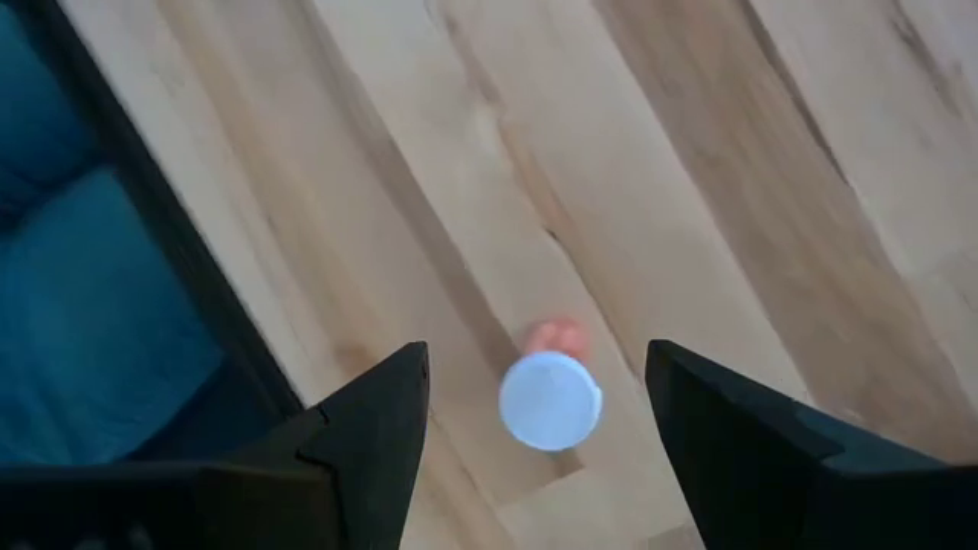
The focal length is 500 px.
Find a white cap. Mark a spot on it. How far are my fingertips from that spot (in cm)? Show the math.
Where the fingertips would meet: pixel (547, 360), depth ≈ 10.9 cm
White cap: pixel (547, 391), depth ≈ 13.4 cm
Forward = object depth − fingertip depth = 13.4 − 10.9 = 2.5 cm
Right of the fingertips ≈ 0.3 cm
Down from the fingertips ≈ 1.3 cm
Total distance = √(forward² + right² + down²) = √(2.5² + 0.3² + 1.3²) = 2.8 cm
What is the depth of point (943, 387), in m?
0.167
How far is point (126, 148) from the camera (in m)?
0.211
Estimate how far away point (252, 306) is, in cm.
20.9
